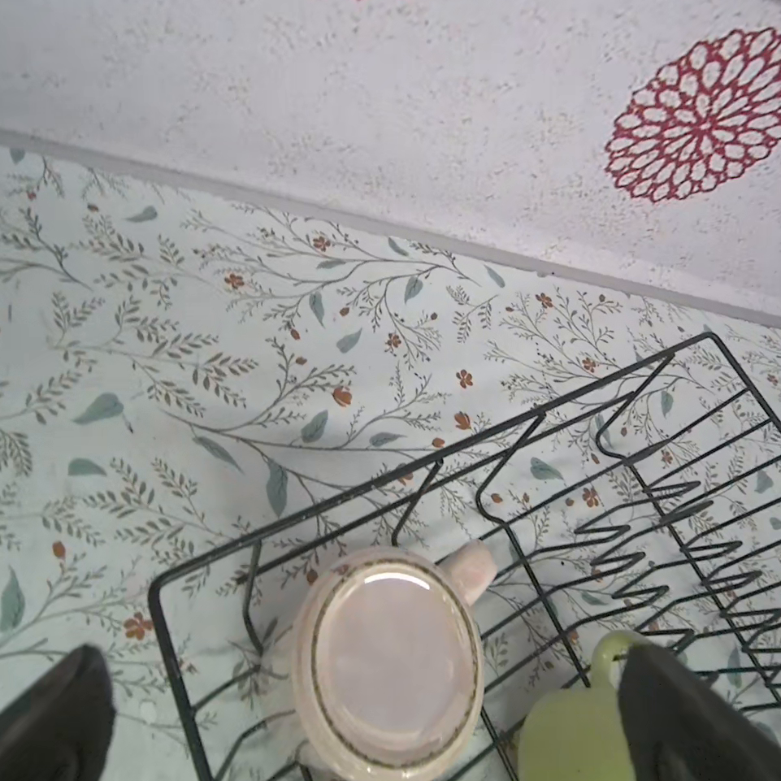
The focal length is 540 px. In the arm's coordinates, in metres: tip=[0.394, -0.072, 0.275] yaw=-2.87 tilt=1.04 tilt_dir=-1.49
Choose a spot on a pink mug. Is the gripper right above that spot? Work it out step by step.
Pink mug: at (388, 667)
Going straight down, the gripper lands at: (219, 712)
Offset right in the picture: about 0.051 m
Offset up in the picture: about 0.012 m
Picture right, in the arm's axes = (cos(yaw), sin(yaw)) = (cos(-2.87), sin(-2.87)) = (-0.963, -0.268)
Picture up, in the arm's axes = (-sin(yaw), cos(yaw)) = (0.268, -0.963)
Move = offset right * picture right + offset up * picture up = 0.051 * (-0.963, -0.268) + 0.012 * (0.268, -0.963) = (-0.046, -0.025) m
New position = tip + move = (0.394, -0.072) + (-0.046, -0.025) = (0.348, -0.097) m
Length of the move = sqrt((-0.046)^2 + (-0.025)^2) = 0.052 m
Lined up (within 0.02 m)? 0.052 >= 0.02, so no
